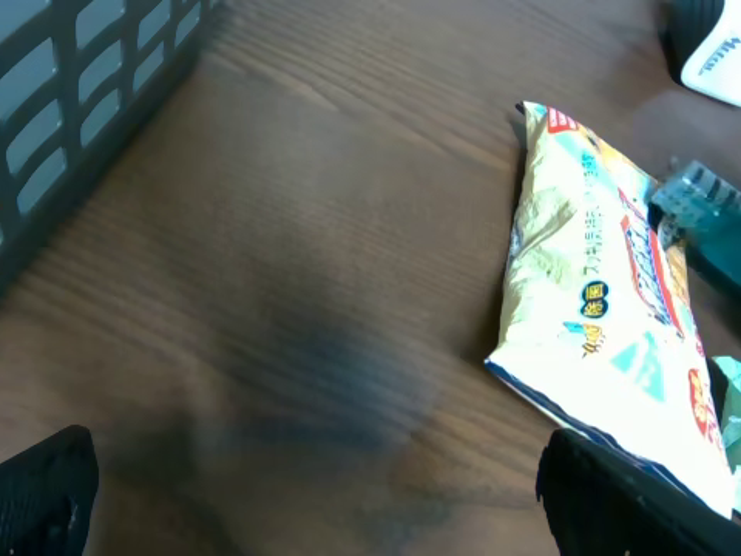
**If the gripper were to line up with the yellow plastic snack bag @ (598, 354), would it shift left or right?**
right

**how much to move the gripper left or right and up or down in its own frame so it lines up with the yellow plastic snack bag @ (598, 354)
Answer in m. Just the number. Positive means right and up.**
(0.12, -0.04)

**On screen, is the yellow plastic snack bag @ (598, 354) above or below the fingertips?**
above

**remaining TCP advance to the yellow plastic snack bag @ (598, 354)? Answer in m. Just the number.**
0.10

